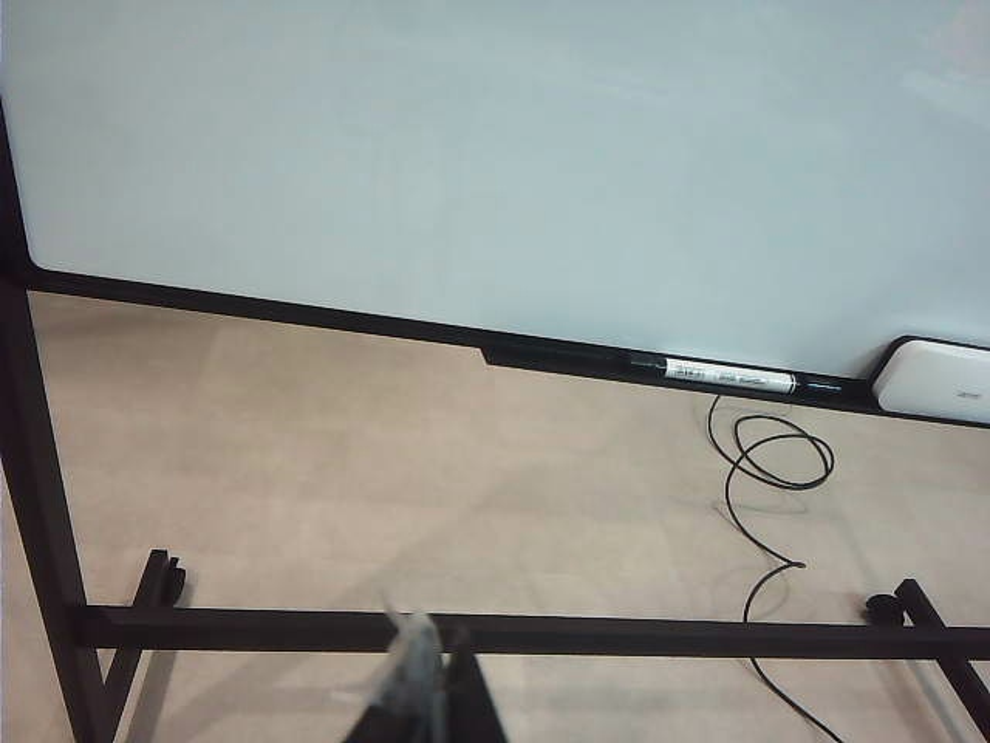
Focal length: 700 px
Measured sideways from the fingers, the position of the whiteboard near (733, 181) is 6.0 inches to the right.
The along-axis distance from the fingertips to the whiteboard works out to 15.6 inches.
